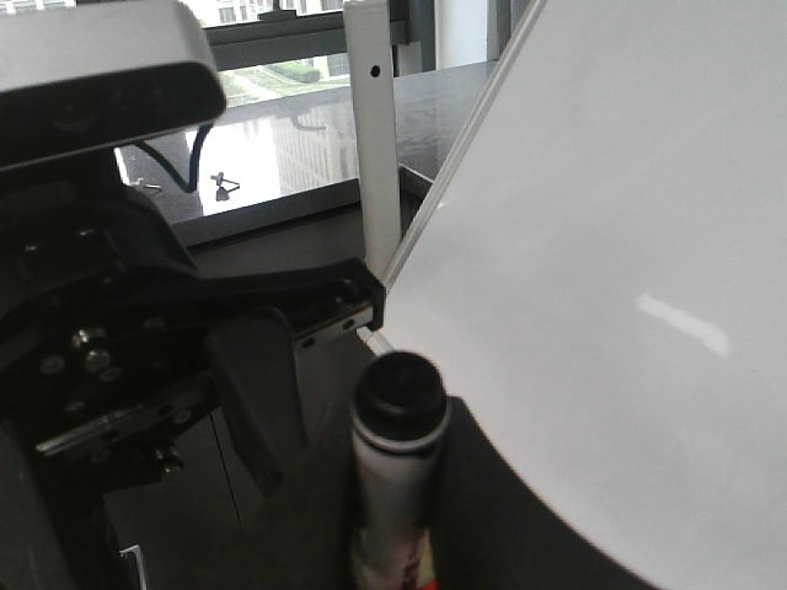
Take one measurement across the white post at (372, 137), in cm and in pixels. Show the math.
Real size ~ 3.5 cm
Edge pixels: (356, 139), (394, 136)
Apparent size = sqrt((394 - 356)**2 + (139 - 136)**2) = 38 px
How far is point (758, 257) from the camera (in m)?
0.339
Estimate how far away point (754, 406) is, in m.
0.320
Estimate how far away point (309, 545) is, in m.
0.069
